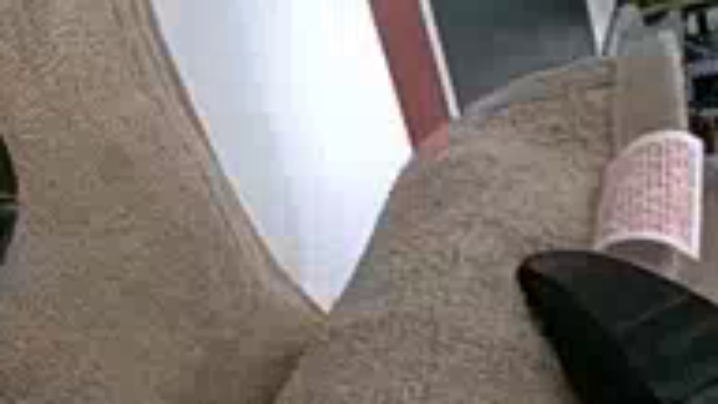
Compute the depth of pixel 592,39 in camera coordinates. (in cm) approximately 674.4 centimeters
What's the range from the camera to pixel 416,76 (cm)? approximately 290.2 centimeters
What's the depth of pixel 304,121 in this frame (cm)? approximately 37.2 centimeters
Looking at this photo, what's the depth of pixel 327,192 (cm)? approximately 38.1 centimeters
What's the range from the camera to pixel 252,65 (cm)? approximately 33.6 centimeters
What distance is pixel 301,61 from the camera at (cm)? approximately 37.3 centimeters
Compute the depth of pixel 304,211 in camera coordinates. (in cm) approximately 36.3 centimeters
